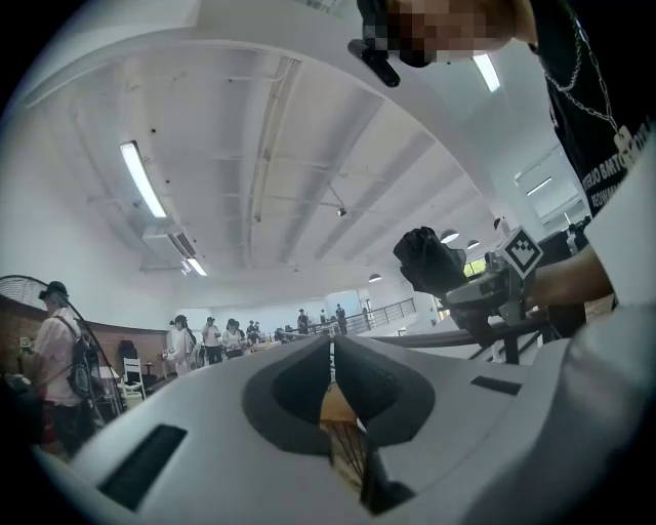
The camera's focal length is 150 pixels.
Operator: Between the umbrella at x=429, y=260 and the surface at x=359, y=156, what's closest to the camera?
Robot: The umbrella at x=429, y=260 is the nearer one.
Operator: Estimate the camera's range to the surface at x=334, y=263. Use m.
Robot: Roughly 5.963 m from the viewpoint.
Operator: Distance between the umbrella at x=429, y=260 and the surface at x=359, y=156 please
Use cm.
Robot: Around 264.8 cm, point to point.
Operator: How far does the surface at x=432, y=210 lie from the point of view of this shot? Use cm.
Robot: I'd estimate 393.3 cm.
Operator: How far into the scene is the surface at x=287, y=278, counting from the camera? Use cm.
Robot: I'd say 515.7 cm.
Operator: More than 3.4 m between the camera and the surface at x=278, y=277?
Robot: yes
